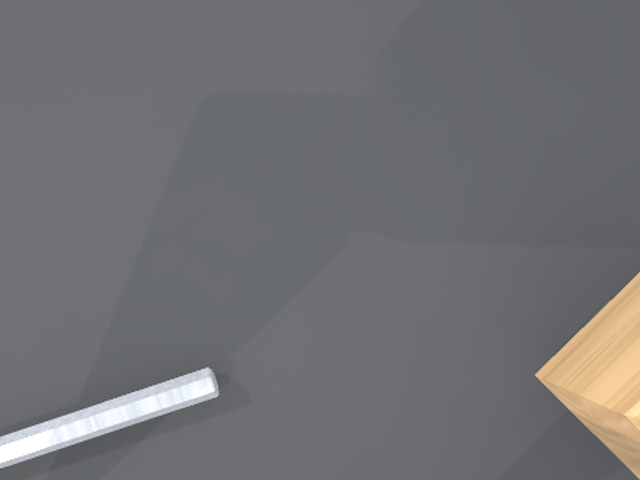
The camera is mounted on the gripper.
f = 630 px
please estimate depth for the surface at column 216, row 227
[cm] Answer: The depth is 15.1 cm.
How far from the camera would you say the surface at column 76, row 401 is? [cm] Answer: 14.7 cm or so.
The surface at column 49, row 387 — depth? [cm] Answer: That's 14.7 cm.
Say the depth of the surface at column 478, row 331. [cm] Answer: Around 15.3 cm.
